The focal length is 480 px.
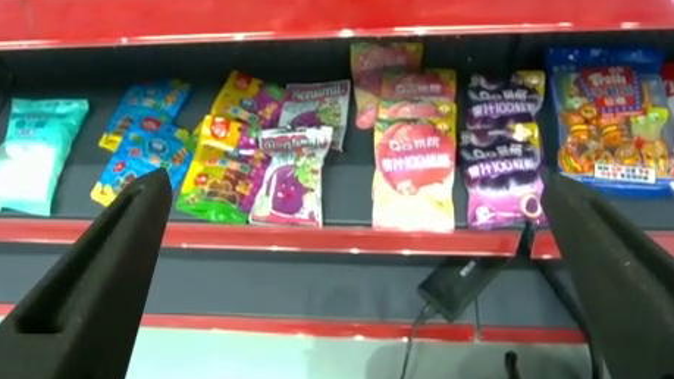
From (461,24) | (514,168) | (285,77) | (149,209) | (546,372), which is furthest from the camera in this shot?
(546,372)

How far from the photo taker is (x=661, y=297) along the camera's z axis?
3.38 inches

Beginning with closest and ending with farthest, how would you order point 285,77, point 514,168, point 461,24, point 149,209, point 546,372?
point 149,209 < point 461,24 < point 514,168 < point 285,77 < point 546,372

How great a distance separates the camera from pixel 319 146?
703 mm

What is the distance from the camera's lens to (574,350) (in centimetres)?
99.8

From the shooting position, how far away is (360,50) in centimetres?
77.6

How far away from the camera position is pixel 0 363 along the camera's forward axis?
70 millimetres

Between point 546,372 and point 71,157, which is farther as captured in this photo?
point 546,372

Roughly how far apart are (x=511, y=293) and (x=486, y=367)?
0.166 meters

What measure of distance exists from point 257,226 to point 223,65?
0.300m

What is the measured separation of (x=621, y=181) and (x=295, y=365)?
2.378ft

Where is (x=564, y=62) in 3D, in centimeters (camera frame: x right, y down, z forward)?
(33.5, -18.6, 72.4)

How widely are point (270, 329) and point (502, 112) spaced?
2.142 ft

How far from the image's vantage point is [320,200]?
69.3 cm

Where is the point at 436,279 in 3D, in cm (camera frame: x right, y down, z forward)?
(20.5, 18.9, 98.8)

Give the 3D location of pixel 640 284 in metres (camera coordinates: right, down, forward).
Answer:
(0.056, 0.018, 0.089)

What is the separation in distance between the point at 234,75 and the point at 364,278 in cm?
50.1

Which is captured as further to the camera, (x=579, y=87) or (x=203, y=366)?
(x=203, y=366)

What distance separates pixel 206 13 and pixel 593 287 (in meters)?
0.303

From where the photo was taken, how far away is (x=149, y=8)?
0.332 m

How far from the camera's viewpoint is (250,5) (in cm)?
32.3

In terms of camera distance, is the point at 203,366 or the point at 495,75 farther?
the point at 203,366

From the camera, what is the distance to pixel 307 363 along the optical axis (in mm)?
1032
